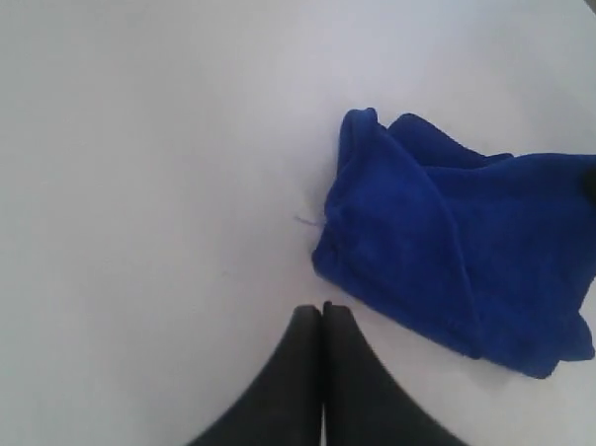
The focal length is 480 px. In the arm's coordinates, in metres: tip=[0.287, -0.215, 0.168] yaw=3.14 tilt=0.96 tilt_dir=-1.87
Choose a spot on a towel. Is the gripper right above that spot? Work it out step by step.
Towel: at (465, 253)
Spot straight below the gripper: (194, 426)
Error right in the picture ≈ 0.162 m
Error up in the picture ≈ 0.112 m
Picture right, in the arm's axes = (cos(yaw), sin(yaw)) = (cos(3.14), sin(3.14)) = (-1.000, 0.002)
Picture up, in the arm's axes = (-sin(yaw), cos(yaw)) = (-0.002, -1.000)
Move = error right · picture right + error up · picture up = 0.162 · (-1.000, 0.002) + 0.112 · (-0.002, -1.000) = (-0.162, -0.112) m
Goal = tip + move = (0.287, -0.215) + (-0.162, -0.112) = (0.125, -0.327) m
Length of the move = √((-0.162)² + (-0.112)²) = 0.197 m
Lined up (within 0.02 m)? 0.197 ≥ 0.02, so no
